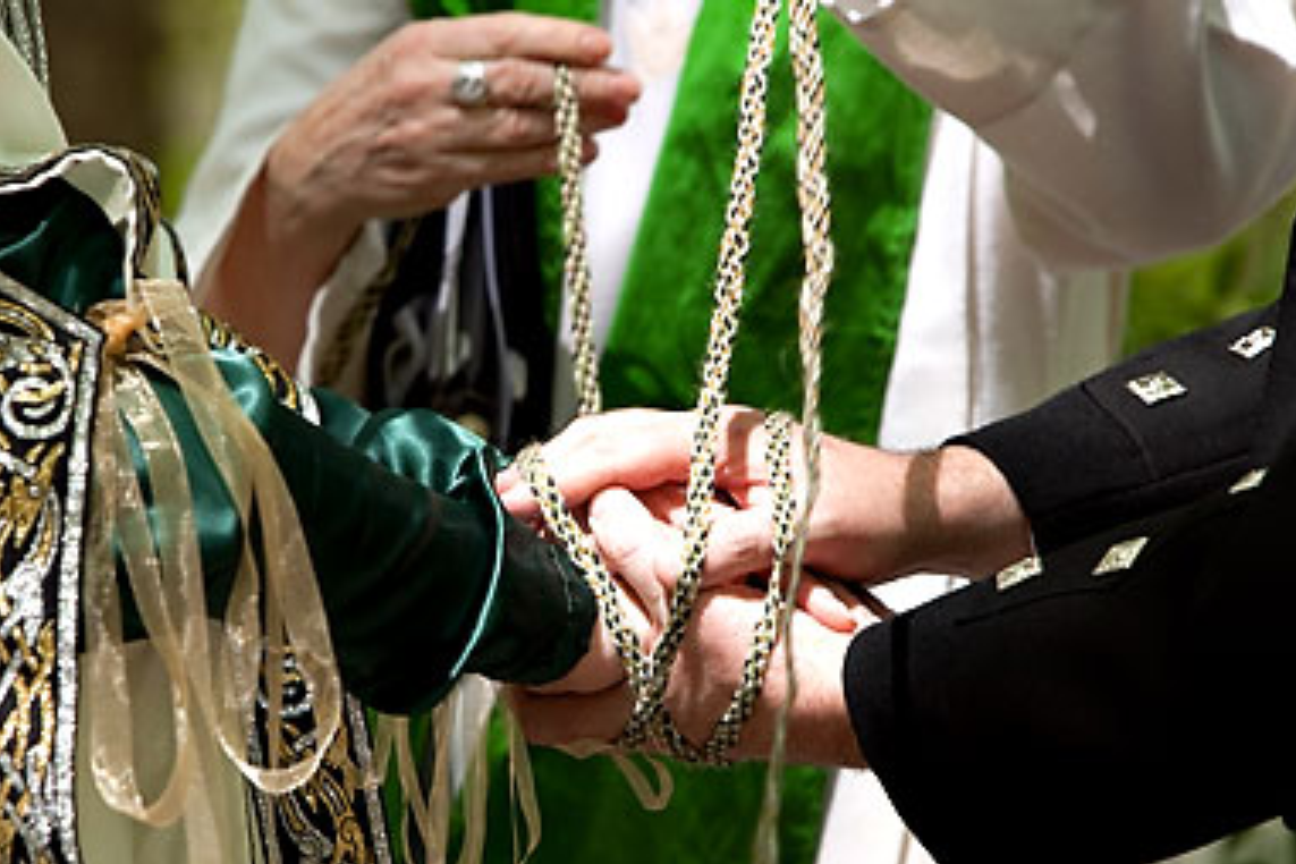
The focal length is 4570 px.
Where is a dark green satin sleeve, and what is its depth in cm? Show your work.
Position in the image: (399, 545)
Edge pixels: (161, 382), (569, 668)
Span in the image = √((569 - 161)² + (668 - 382)²) = 498 px
Actual span ≈ 21.9 cm
Depth = focal length · actual span / span in the image = 4570 · 21.9 / 498 = 201.0 cm
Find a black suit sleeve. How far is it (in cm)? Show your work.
Position in the image: (1137, 433)
Edge pixels: (1015, 491), (1267, 365)
Span in the image = √((1267 - 1015)² + (491 - 365)²) = 282 px
Actual span ≈ 14.1 cm
Depth = focal length · actual span / span in the image = 4570 · 14.1 / 282 = 228.5 cm
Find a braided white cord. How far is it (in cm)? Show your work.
Position in the image: (576, 243)
Edge pixels: (562, 66), (586, 413)
Span in the image = √((586 - 562)² + (413 - 66)²) = 348 px
Actual span ≈ 18.2 cm
Depth = focal length · actual span / span in the image = 4570 · 18.2 / 348 = 239.0 cm
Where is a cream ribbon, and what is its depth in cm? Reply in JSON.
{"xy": [178, 600], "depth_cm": 189.2}
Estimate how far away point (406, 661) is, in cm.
200.5
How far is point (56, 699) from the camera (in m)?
1.846
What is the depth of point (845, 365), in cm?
243.6
